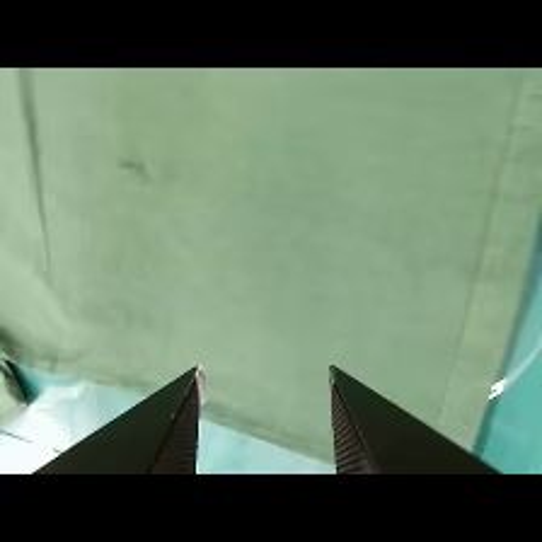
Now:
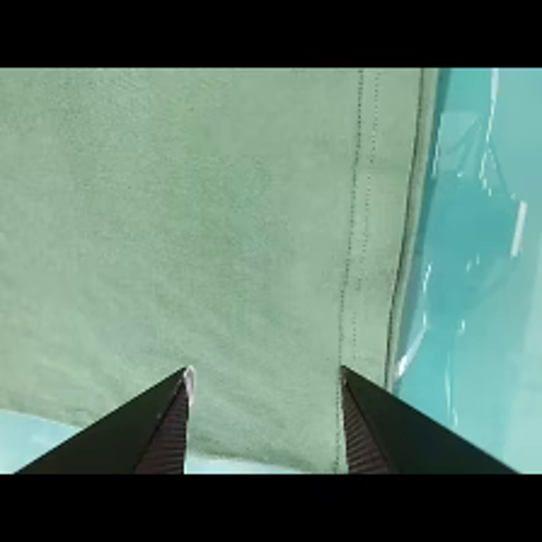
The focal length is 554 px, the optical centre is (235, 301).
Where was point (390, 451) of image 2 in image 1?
on the gripper
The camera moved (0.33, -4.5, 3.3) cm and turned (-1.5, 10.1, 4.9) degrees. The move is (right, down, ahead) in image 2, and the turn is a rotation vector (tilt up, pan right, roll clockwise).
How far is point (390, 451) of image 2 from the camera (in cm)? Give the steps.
Same point in image 1: it moves with the camera, so can't triangulate
Estimated depth ≈ 12.4 cm
